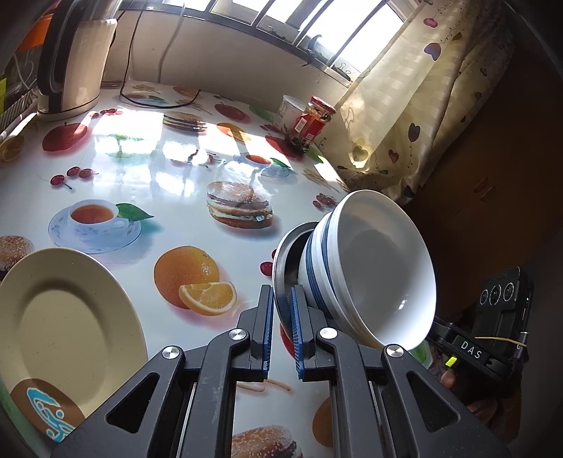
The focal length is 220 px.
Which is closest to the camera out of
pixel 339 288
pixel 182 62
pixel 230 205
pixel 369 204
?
pixel 339 288

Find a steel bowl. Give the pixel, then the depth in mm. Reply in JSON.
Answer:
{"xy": [281, 260], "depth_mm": 132}

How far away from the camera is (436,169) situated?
81.9 cm

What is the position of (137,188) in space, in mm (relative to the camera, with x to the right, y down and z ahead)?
(-163, -55, 205)

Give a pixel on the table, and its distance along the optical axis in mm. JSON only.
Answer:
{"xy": [169, 183], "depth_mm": 234}

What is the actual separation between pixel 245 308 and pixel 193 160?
8.52 inches

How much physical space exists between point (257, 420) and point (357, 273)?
0.495 ft

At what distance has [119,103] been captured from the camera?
267 mm

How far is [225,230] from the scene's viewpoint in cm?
24.0

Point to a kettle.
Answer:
(73,70)

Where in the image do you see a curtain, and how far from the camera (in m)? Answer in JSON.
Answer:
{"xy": [404, 105], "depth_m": 0.475}

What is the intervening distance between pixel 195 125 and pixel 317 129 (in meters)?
0.260

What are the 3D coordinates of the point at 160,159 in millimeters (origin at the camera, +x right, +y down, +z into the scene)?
(-161, -104, 248)

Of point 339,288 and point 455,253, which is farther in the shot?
point 455,253

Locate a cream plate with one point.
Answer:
[67, 323]

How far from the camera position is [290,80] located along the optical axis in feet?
1.770

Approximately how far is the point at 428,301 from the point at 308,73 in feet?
2.244

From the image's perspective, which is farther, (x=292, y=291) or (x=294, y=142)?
(x=294, y=142)

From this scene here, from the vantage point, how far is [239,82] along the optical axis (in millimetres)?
499

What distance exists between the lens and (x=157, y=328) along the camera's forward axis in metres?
0.143

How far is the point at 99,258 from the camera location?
14.3 centimetres

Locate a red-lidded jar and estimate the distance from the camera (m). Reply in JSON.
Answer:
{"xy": [312, 123], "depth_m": 0.421}

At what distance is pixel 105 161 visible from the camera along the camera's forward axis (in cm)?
19.5
